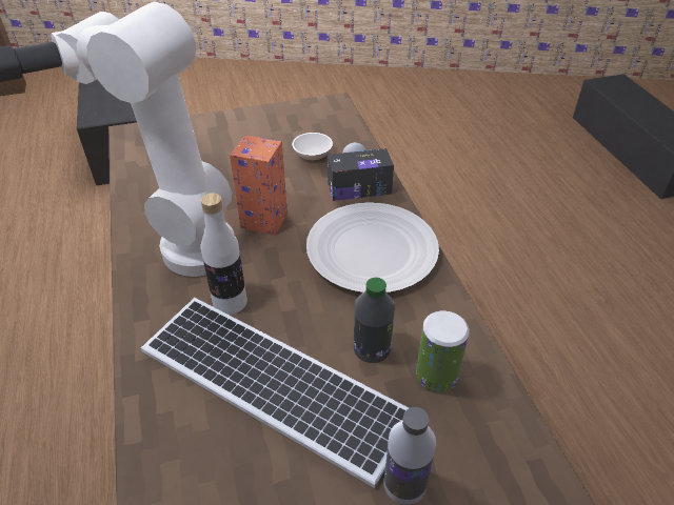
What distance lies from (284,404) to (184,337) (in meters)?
0.213

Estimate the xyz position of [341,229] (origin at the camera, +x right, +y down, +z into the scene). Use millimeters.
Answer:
(9, -45, 1191)

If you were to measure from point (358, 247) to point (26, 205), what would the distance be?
1.795 m

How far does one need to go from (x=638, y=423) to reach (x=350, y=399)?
3.879ft

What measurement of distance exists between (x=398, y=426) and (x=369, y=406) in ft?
0.539

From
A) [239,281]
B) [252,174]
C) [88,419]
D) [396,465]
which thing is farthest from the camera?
[88,419]

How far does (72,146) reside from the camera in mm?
2705

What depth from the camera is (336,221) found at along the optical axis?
120.0 cm

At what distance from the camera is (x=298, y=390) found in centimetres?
91.2

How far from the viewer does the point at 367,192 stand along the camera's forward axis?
1267 millimetres

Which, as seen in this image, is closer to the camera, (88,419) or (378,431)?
(378,431)

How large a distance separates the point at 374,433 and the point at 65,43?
3.102 ft

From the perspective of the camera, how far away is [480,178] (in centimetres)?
253.1

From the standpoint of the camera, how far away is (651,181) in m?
2.454

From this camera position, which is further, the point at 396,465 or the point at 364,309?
the point at 364,309

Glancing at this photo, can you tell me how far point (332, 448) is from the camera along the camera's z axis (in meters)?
0.841

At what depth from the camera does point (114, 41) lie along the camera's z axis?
0.820 metres

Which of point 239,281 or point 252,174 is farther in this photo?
point 252,174

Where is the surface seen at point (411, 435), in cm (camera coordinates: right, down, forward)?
(8.8, 21.6, 70.9)

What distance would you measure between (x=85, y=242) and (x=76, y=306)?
324mm

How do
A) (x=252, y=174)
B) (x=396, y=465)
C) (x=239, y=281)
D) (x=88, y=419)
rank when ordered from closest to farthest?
(x=396, y=465) → (x=239, y=281) → (x=252, y=174) → (x=88, y=419)

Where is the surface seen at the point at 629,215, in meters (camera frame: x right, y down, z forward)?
(1.145, -0.147, 2.356)

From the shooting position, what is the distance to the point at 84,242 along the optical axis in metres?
2.245
